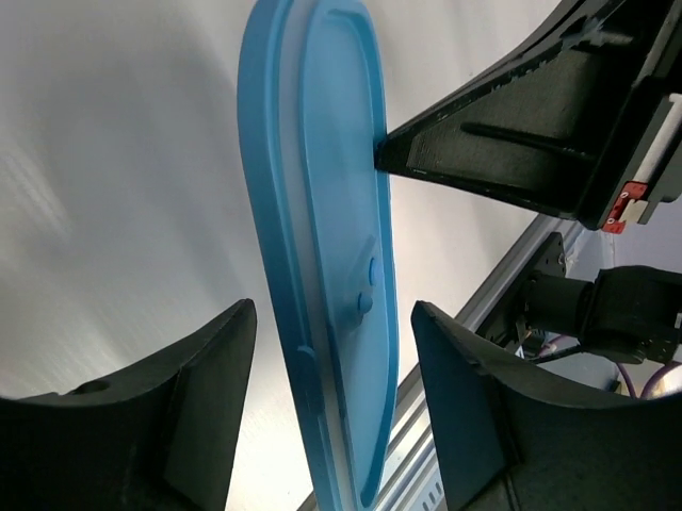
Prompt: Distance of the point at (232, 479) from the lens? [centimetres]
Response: Around 24.3 centimetres.

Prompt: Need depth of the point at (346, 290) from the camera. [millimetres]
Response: 140 millimetres.

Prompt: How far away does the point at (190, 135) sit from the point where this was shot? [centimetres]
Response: 20.5 centimetres, roughly.

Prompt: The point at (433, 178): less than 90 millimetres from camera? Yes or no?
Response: No.

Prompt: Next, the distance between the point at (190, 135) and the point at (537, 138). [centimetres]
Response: Approximately 15.7 centimetres.

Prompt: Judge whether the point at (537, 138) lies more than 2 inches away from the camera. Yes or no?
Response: Yes.

